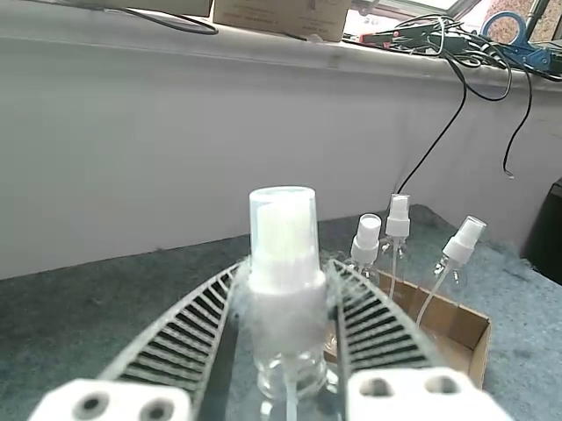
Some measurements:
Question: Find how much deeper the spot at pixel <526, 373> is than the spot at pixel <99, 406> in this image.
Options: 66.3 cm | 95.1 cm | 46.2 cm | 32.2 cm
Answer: 32.2 cm

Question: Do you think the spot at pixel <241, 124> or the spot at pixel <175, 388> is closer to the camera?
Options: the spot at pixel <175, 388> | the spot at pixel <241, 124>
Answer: the spot at pixel <175, 388>

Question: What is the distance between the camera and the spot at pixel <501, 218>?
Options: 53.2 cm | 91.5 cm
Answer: 91.5 cm

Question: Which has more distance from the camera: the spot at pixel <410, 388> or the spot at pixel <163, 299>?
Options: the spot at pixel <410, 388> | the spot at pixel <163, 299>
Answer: the spot at pixel <163, 299>

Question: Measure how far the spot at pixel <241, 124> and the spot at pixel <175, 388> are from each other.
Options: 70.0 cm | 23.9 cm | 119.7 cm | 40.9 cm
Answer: 40.9 cm

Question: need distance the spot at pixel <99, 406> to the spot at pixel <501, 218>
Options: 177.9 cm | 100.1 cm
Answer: 100.1 cm

